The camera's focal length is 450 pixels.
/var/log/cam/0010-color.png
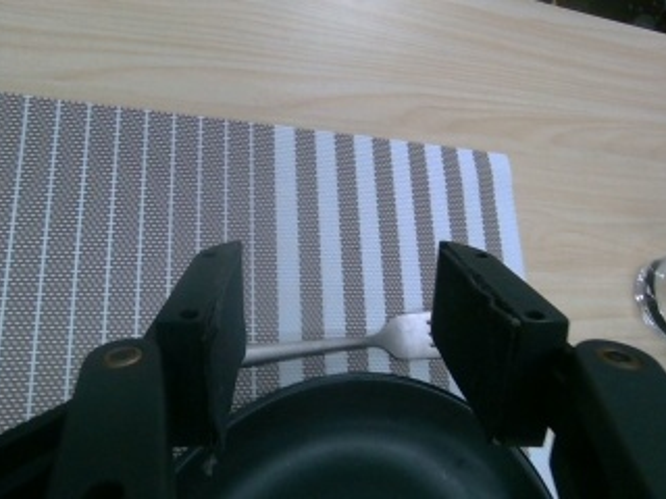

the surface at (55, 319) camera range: 18 centimetres
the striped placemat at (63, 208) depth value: 19 centimetres
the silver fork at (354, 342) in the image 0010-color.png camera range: 22 centimetres
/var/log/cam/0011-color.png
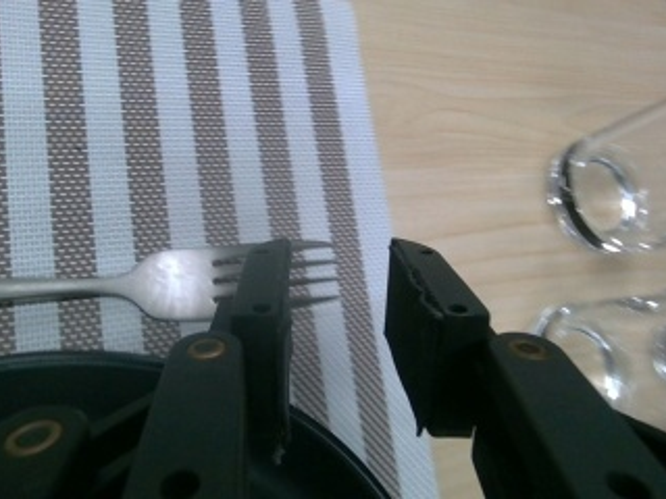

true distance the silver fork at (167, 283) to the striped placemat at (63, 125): 6 centimetres
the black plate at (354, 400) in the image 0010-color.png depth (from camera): 19 centimetres
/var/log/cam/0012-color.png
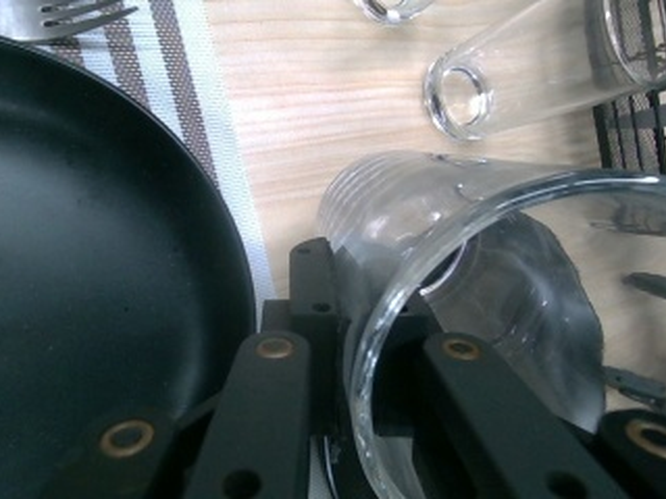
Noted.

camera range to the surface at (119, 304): 18 centimetres
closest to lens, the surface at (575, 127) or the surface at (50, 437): the surface at (50, 437)
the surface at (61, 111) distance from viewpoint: 16 centimetres
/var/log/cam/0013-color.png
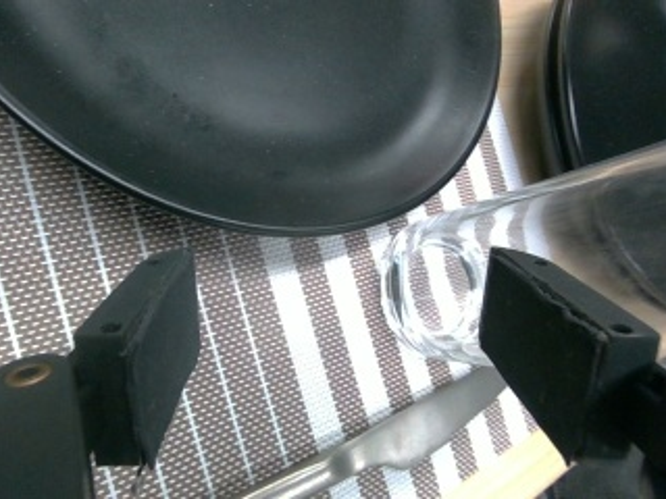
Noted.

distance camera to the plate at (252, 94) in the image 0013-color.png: 15 centimetres
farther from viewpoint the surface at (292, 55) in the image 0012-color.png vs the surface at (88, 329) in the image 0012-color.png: the surface at (292, 55) in the image 0012-color.png
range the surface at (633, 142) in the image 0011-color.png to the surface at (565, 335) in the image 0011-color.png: 9 centimetres
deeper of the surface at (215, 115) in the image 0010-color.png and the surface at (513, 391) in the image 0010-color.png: the surface at (215, 115) in the image 0010-color.png
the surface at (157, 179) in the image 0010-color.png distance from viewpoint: 20 centimetres
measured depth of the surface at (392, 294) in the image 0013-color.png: 17 centimetres
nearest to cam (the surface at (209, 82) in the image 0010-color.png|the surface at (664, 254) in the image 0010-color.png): the surface at (209, 82) in the image 0010-color.png
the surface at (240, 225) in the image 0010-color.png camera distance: 22 centimetres
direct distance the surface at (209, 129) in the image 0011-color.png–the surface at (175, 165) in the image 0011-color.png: 2 centimetres
